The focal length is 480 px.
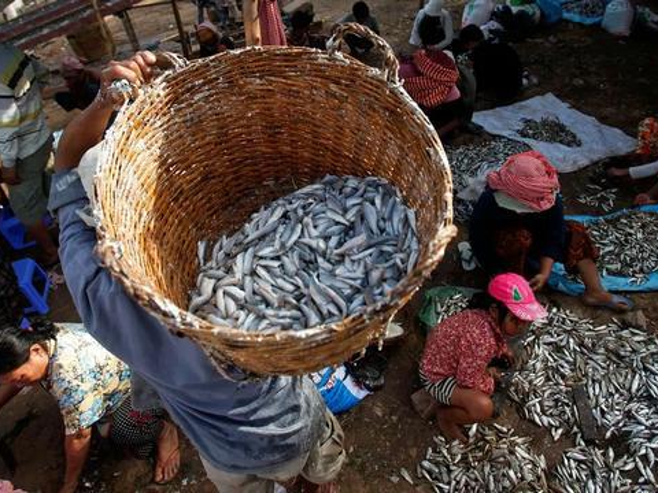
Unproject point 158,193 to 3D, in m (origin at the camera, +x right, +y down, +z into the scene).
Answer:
(-0.75, -0.23, 2.21)

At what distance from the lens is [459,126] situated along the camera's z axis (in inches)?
293

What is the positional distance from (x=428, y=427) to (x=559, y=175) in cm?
419

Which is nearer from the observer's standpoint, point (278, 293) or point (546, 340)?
point (278, 293)

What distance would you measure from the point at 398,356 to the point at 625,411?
1981 millimetres

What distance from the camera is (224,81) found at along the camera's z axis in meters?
2.29

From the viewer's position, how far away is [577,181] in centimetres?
637

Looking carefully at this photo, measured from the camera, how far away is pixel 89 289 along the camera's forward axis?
1940mm

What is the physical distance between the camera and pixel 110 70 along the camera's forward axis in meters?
2.11

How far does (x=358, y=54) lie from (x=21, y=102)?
252 inches

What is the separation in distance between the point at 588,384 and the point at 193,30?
10811 mm

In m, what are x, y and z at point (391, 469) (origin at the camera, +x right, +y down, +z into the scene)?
(0.51, 1.81, 3.91)

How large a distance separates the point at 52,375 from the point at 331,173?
2.44 m

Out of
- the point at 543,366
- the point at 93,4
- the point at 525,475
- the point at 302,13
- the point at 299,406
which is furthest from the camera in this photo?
the point at 302,13

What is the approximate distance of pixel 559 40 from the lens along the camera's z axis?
9436 millimetres

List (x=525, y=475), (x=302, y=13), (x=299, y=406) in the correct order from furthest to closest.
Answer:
1. (x=302, y=13)
2. (x=525, y=475)
3. (x=299, y=406)

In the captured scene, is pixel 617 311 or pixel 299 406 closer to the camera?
pixel 299 406

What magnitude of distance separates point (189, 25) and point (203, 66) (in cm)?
1130

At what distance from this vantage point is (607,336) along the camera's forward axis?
4378mm

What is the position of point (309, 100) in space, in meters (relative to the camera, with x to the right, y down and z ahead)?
(-0.09, -0.72, 2.40)

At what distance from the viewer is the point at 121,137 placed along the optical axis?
192 centimetres

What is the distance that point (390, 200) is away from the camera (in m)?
2.30
